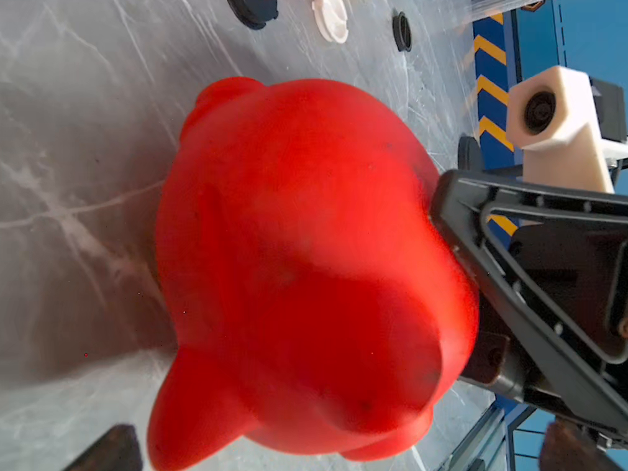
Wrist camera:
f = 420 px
The camera is separated from the point at [166, 322] by 6 in.
The distance between the lens and the point at [594, 4] is 28 in.
The point at [172, 191] has a depth from the camera of 5 in.
Relative to the camera, the point at [261, 223] sits at a depth of 4 in.
Seen from the camera, the point at [487, 284] lies at a depth of 5 in.
In terms of distance to the camera, between the point at [381, 95] and the point at [18, 130] the larger belongs to the point at [381, 95].
